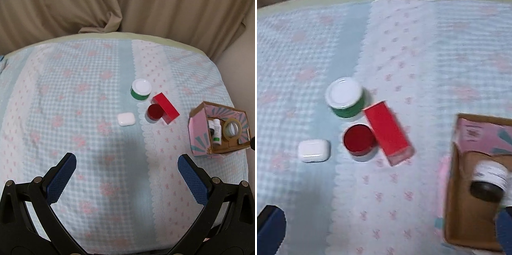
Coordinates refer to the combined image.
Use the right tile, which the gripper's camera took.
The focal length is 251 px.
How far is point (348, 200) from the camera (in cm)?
40.1
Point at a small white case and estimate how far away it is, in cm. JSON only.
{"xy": [314, 150], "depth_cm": 44.3}
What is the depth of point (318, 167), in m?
0.434
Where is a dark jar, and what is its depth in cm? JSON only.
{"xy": [488, 182], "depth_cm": 33.0}
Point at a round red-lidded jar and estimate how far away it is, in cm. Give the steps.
Pixel: (360, 142)
Edges: (346, 148), (372, 131)
Size in the image = sqrt((372 - 346)**2 + (148 - 131)**2) = 31 px
True size ~ 5.0 cm
Depth = focal length * true size / size in the image = 251 * 5.0 / 31 = 40.5 cm
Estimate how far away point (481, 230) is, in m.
0.339
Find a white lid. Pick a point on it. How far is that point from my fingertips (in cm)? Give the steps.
Where the fingertips would meet: pixel (390, 206), depth ~ 12.9 cm
White lid: pixel (346, 97), depth ~ 43.5 cm
Forward = object depth - fingertip depth = 43.5 - 12.9 = 30.6 cm
Right of the fingertips ~ -7.5 cm
Down from the fingertips ~ -10.8 cm
Straight-line distance = sqrt(forward**2 + right**2 + down**2) = sqrt(30.6**2 + (-7.5)**2 + (-10.8)**2) = 33.3 cm
